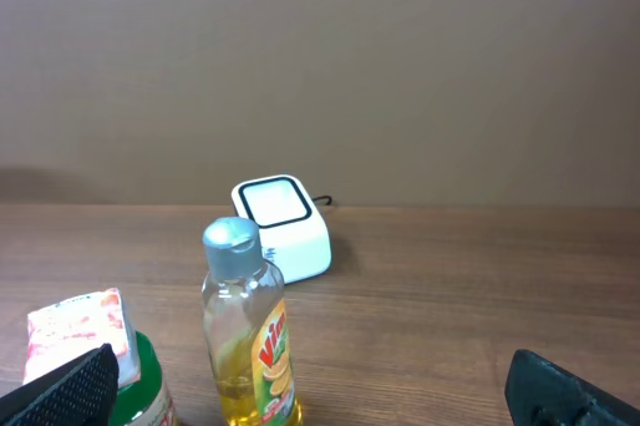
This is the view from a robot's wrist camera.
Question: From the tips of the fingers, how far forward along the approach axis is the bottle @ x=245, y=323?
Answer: About 11.1 cm.

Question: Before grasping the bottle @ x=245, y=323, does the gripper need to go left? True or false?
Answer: true

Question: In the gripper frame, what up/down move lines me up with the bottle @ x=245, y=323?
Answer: Down 7.6 cm.

